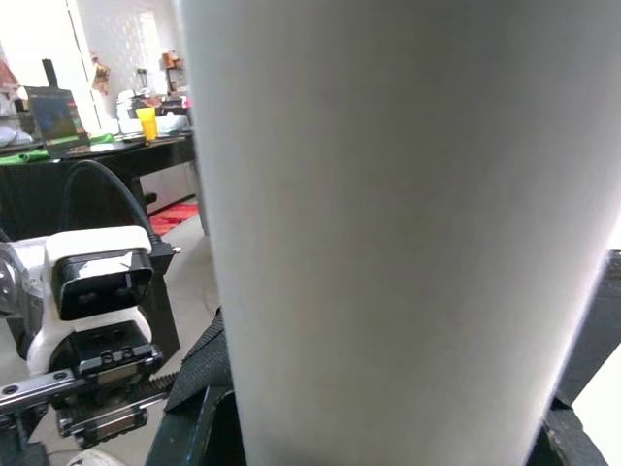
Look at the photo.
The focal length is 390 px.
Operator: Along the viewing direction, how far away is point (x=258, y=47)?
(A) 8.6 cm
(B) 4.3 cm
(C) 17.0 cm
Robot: (B)
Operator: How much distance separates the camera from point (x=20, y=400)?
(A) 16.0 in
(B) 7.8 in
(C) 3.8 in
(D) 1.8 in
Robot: (B)
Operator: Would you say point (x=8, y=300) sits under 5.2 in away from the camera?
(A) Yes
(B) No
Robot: (B)
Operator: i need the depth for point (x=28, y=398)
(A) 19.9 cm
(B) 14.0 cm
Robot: (A)
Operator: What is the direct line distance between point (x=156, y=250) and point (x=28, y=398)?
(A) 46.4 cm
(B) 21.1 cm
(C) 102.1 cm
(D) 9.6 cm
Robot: (D)
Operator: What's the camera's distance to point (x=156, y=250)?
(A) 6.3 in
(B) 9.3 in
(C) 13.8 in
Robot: (B)
